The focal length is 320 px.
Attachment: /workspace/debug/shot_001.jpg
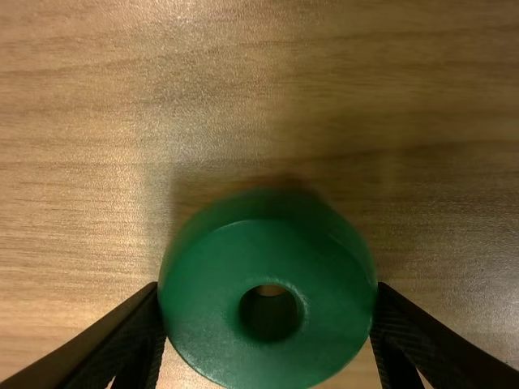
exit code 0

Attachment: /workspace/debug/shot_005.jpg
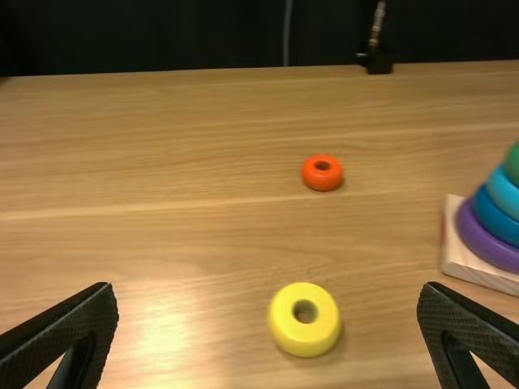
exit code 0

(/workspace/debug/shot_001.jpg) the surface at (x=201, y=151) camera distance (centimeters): 8.5
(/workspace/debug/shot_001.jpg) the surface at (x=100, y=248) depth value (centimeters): 9.4
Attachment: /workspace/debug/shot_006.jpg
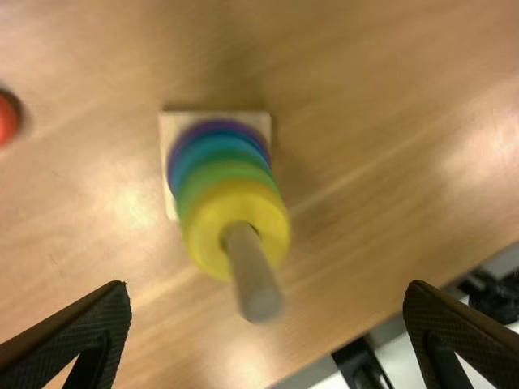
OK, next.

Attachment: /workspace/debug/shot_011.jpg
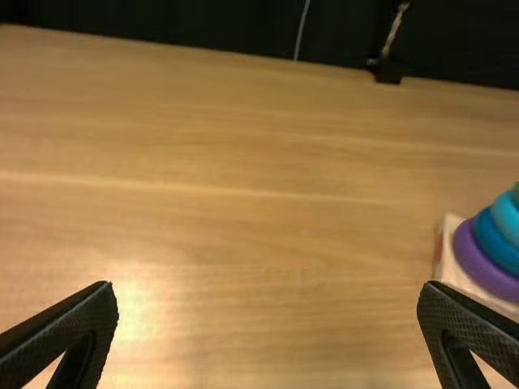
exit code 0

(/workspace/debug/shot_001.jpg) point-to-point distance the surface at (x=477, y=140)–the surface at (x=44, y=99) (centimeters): 11.3
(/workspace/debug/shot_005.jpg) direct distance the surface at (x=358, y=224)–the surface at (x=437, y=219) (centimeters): 7.6
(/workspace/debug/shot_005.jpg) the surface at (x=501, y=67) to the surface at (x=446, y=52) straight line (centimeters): 10.0
